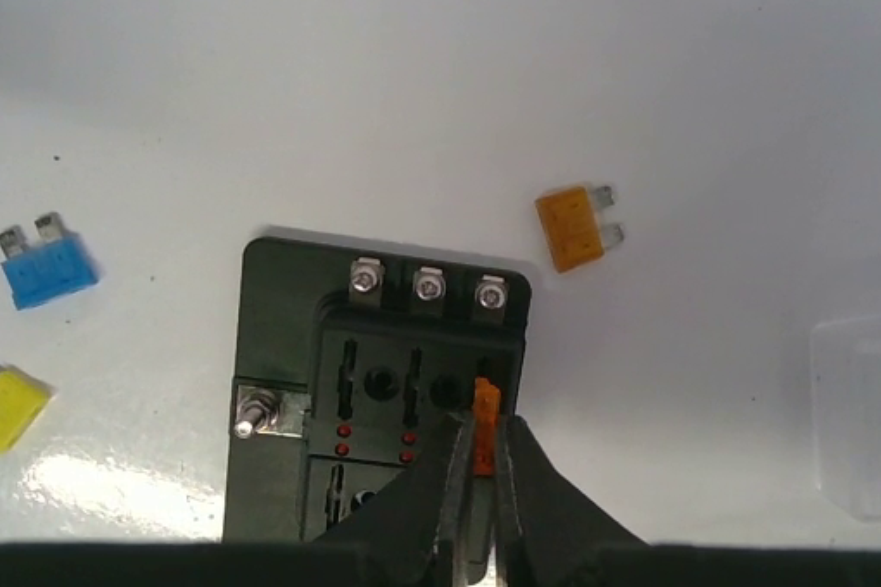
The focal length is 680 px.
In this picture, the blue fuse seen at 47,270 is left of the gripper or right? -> From what I can see, left.
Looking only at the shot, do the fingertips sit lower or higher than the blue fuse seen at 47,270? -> In the shot, the fingertips appear lower than the blue fuse seen at 47,270.
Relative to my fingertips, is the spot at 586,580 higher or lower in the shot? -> In the shot, the spot at 586,580 appears lower than the fingertips.
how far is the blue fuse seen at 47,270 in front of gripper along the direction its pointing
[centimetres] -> Approximately 3.7 centimetres.
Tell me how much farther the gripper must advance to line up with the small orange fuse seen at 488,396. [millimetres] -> About 6 millimetres, forward only.
